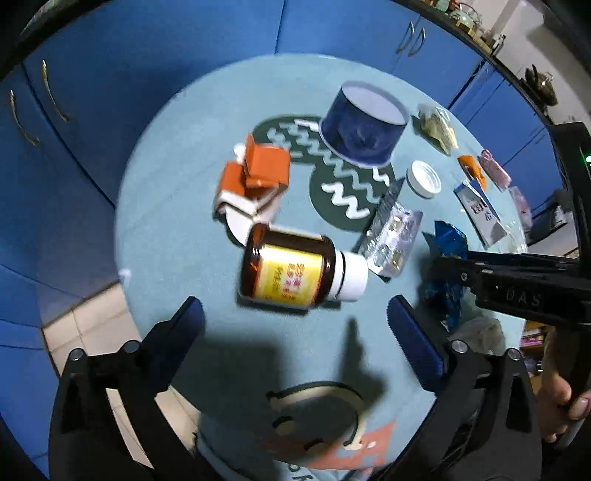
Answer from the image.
Of the two objects, the white lid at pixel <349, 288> and the brown pill bottle, the one with the shorter real length is the white lid.
From the brown pill bottle at pixel <290, 268>, the spot where the white lid at pixel <349, 288> is lies, in the camera's frame, 1.3 inches right, 0.5 inches down and 0.5 inches forward.
